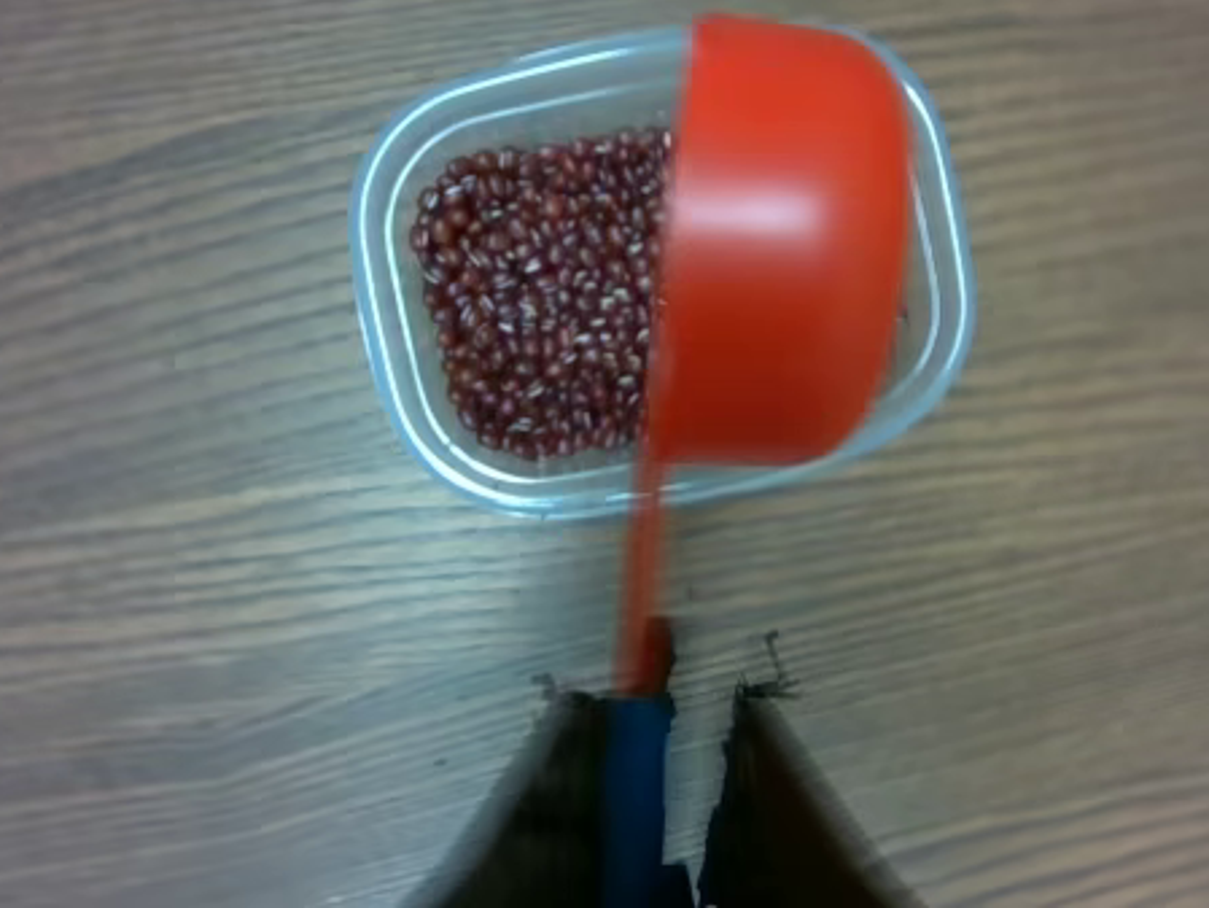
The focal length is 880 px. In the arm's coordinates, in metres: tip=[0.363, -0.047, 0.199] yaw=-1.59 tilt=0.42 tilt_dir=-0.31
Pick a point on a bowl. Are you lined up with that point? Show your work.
Bowl: pixel (588, 87)
Where the gripper would land: (612, 505)
Gap right in the picture ≈ -0.009 m
Gap up in the picture ≈ 0.119 m
Picture right, in the arm's axes = (cos(yaw), sin(yaw)) = (cos(-1.59), sin(-1.59)) = (-0.019, -1.000)
Picture up, in the arm's axes = (-sin(yaw), cos(yaw)) = (1.000, -0.019)
Move = gap right × picture right + gap up × picture up = -0.009 × (-0.019, -1.000) + 0.119 × (1.000, -0.019) = (0.119, 0.007) m
Target = tip + move = (0.363, -0.047) + (0.119, 0.007) = (0.482, -0.040) m
Distance to move = √(0.119² + 0.007²) = 0.119 m
Lined up (within 0.02 m)? 0.119 ≥ 0.02, so no
